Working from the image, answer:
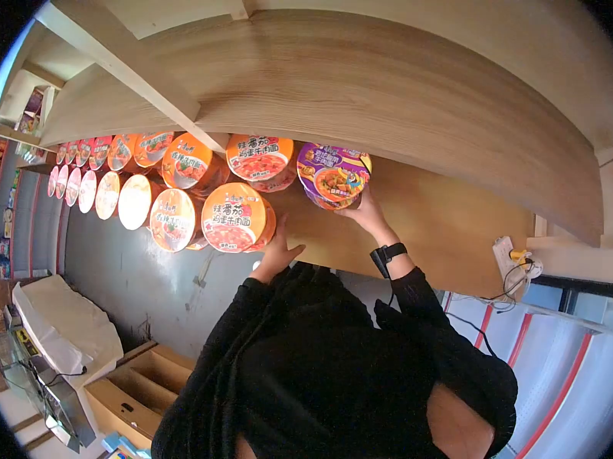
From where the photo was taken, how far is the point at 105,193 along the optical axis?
0.46 meters

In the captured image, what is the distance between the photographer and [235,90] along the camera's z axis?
0.30m

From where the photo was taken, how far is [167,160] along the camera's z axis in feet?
1.47

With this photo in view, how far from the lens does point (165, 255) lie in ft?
4.51

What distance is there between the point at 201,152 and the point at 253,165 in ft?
0.41

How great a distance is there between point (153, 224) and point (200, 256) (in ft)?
3.12

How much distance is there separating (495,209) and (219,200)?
68.6 cm

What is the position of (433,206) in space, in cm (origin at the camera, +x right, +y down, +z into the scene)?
(33.0, -6.4, 54.6)

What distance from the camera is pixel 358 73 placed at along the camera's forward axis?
0.29m

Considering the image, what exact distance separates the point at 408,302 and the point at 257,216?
0.32 m

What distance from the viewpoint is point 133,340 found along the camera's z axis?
50.96 inches

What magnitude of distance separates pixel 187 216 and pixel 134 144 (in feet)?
0.93

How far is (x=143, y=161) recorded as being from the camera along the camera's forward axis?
0.45m

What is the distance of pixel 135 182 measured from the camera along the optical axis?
1.478 ft

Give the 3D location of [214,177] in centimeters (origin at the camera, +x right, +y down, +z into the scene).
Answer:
(-21.5, -12.4, 51.4)

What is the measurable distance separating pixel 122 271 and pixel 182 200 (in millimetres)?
1561

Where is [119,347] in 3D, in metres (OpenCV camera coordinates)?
(-1.273, 0.773, 1.056)

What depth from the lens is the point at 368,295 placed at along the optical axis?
0.48 metres
